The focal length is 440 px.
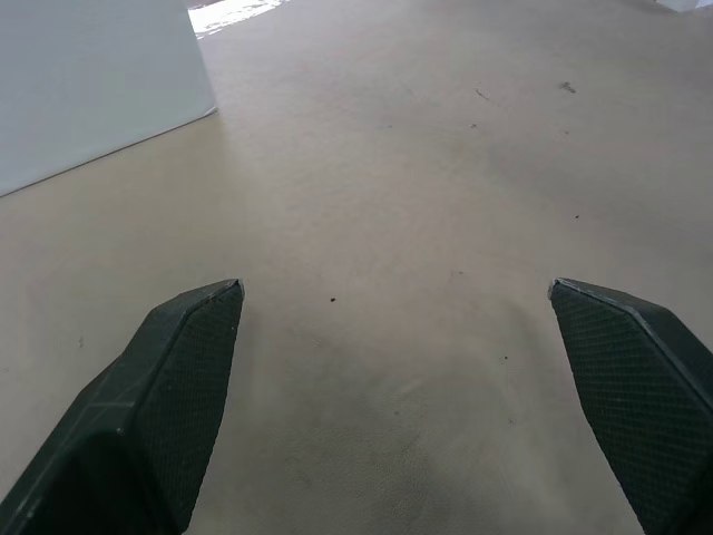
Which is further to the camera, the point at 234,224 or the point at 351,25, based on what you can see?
the point at 351,25

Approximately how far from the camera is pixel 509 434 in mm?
100

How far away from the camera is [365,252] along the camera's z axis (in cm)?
13.5

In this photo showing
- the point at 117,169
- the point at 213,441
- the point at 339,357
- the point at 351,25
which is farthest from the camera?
the point at 351,25

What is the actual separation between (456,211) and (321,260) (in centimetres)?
4.8

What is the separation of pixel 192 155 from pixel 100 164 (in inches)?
1.36

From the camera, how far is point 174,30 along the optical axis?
6.15 inches

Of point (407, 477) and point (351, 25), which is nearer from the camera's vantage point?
point (407, 477)

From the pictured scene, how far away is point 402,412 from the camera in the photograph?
103mm

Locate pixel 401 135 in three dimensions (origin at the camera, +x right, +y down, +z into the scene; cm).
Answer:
(1.7, -5.3, 17.4)

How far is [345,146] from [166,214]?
7.0 cm

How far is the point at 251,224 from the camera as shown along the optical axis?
14.3 cm

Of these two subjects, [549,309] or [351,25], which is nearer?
[549,309]

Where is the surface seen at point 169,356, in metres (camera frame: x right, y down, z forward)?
(-0.028, 0.013, 0.065)

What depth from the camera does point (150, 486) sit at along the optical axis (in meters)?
0.060

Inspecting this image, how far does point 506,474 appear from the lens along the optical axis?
9.5cm

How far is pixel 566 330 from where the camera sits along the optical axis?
0.311 ft

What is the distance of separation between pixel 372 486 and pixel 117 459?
5.6 cm

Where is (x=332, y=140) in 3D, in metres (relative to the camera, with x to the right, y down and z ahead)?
(-0.010, -0.051, 0.173)

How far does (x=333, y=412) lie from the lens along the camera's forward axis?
0.103m

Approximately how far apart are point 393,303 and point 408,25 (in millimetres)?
184

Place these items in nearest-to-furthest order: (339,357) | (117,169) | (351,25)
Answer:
(339,357)
(117,169)
(351,25)
